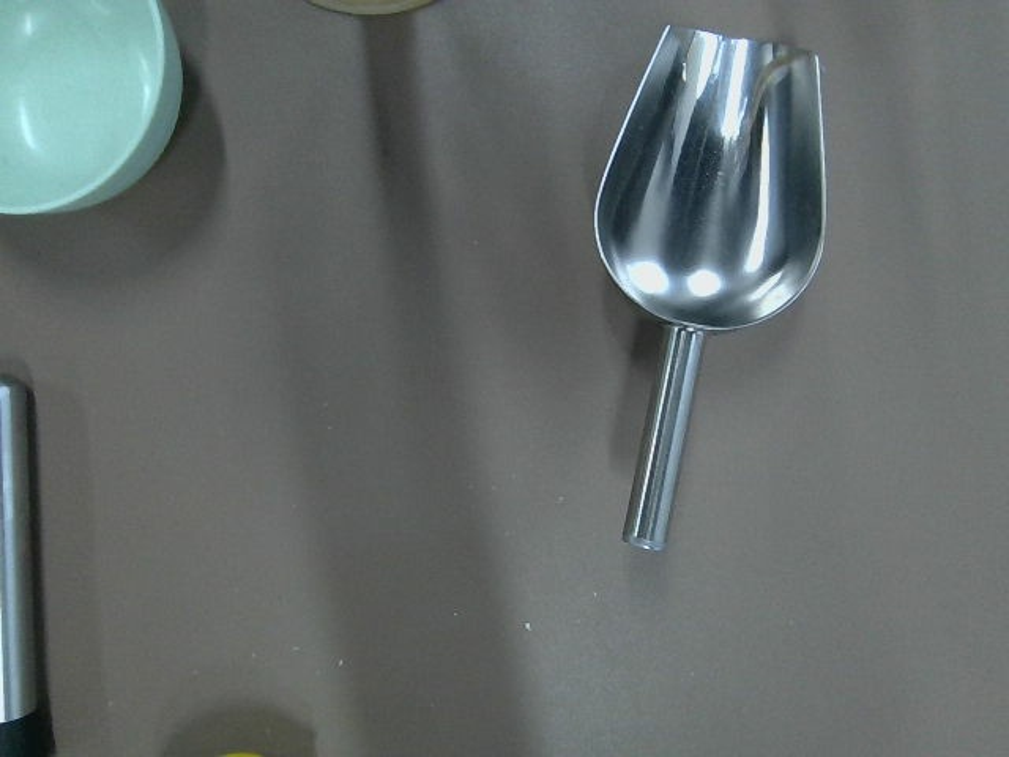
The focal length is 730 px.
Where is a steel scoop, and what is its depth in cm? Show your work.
Position in the image: (710, 156)
Edges: (618, 287), (806, 287)
Size in pixels = 806 - 618 = 188 px
True size ~ 7.7 cm
Depth = focal length * true size / size in pixels = 730 * 7.7 / 188 = 29.9 cm
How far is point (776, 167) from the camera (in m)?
0.321
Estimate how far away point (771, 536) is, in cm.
35.0
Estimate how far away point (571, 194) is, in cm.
35.2
